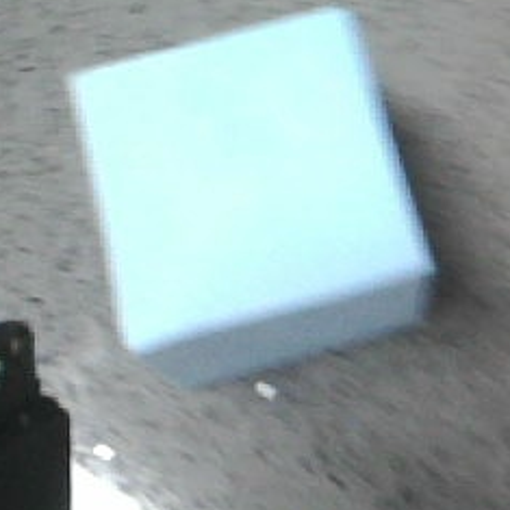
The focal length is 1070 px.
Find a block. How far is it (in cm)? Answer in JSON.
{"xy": [263, 237], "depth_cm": 20.6}
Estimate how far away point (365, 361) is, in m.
0.258
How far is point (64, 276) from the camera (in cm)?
26.0
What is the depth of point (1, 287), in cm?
25.8
